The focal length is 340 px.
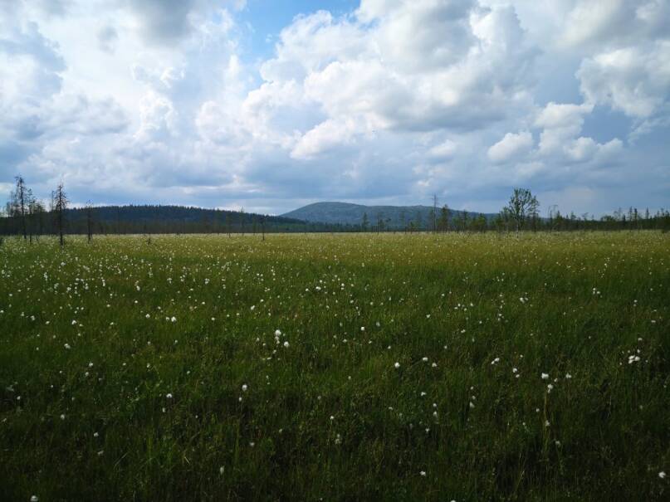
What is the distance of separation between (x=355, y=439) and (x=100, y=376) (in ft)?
12.1

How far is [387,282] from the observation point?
418 inches

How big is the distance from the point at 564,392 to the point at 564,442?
3.08 feet

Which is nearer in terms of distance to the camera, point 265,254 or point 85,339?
point 85,339

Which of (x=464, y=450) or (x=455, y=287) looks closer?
(x=464, y=450)

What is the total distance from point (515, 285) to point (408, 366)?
6733 mm

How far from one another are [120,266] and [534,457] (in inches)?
595

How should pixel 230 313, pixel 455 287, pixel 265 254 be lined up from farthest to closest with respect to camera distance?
pixel 265 254, pixel 455 287, pixel 230 313

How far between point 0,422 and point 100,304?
4.60 metres

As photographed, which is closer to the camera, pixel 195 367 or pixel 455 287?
pixel 195 367

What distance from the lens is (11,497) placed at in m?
2.81

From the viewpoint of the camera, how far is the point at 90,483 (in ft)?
9.93

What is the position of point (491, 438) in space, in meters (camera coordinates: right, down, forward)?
(1.67, 2.00, 3.62)

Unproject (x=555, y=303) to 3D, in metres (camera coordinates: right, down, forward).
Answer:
(5.24, 1.25, 8.09)

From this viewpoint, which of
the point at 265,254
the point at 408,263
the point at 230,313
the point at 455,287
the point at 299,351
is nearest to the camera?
the point at 299,351

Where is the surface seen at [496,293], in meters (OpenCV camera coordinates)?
(4.49, 1.18, 9.43)

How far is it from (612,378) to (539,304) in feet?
11.2

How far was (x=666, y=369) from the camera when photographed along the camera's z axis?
5.07 m

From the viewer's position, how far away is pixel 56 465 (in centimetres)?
317

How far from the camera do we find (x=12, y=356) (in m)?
5.12

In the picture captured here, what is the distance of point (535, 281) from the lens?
1061cm

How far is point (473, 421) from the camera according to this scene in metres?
3.88

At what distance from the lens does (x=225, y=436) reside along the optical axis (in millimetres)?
3609
